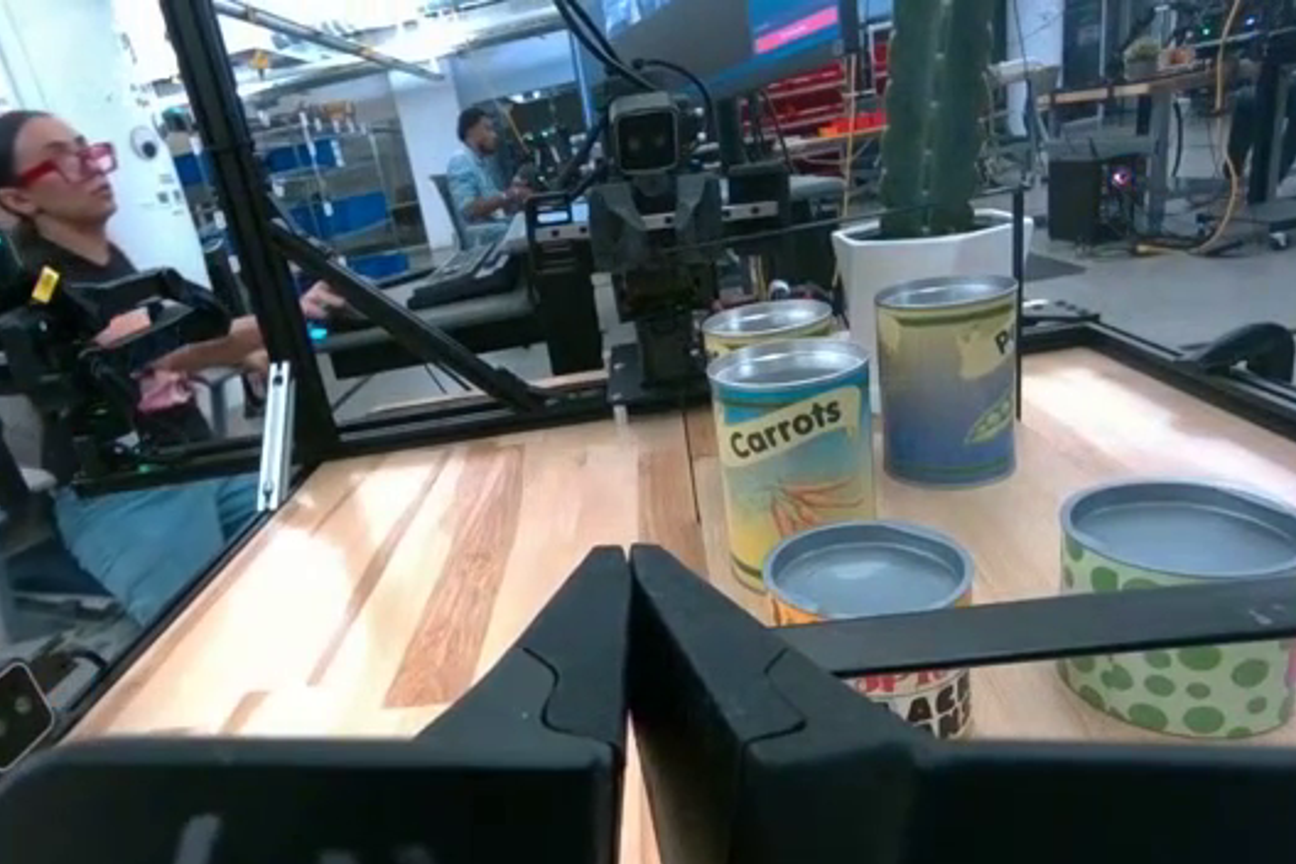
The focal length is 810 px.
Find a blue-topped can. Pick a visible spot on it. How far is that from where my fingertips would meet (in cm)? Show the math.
Where the fingertips would meet: pixel (631, 587), depth: about 10.9 cm
Blue-topped can: pixel (943, 317), depth: about 40.1 cm
Forward = object depth - fingertip depth = 40.1 - 10.9 = 29.2 cm
Right of the fingertips: about 18.5 cm
Down from the fingertips: about -8.5 cm
Distance = sqrt(forward^2 + right^2 + down^2) = sqrt(29.2^2 + 18.5^2 + (-8.5)^2) = 35.6 cm
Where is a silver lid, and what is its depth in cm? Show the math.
Pixel: (784, 364)
Opposite edges: (707, 371), (866, 357)
Apparent size = sqrt((866 - 707)^2 + (371 - 357)^2) = 160 px
Physical size: about 6.8 cm
Depth = focal length * physical size / apparent size = 810 * 6.8 / 160 = 34.4 cm
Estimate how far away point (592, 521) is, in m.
0.563
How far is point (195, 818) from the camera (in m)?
0.035
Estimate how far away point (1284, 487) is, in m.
0.431
